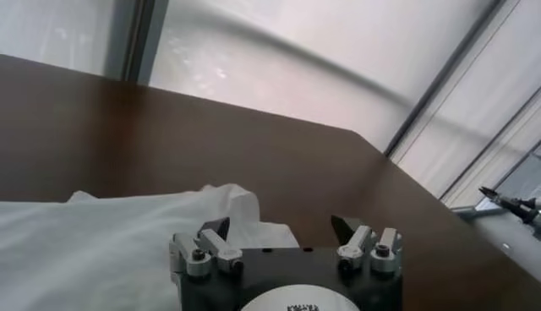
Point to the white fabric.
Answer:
(101, 244)

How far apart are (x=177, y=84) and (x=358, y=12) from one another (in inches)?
23.20

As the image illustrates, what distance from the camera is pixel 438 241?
510 mm

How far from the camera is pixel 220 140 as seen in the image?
0.460 meters

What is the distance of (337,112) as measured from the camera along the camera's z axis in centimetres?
105.0

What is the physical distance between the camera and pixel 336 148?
684mm

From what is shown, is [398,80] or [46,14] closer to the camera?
[46,14]

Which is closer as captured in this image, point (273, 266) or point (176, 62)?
point (273, 266)

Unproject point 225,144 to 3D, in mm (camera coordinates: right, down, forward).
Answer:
(-76, -19, 454)

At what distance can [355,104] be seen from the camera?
42.17 inches

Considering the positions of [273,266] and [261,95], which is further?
[261,95]

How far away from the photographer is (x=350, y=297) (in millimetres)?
140

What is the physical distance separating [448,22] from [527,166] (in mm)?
1939

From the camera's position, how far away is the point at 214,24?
678 mm

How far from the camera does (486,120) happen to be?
5.228 feet

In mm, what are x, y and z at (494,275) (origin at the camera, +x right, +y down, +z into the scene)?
(403, 214, 499)

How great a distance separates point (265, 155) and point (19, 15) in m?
0.519

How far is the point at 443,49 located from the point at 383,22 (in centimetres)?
39.4
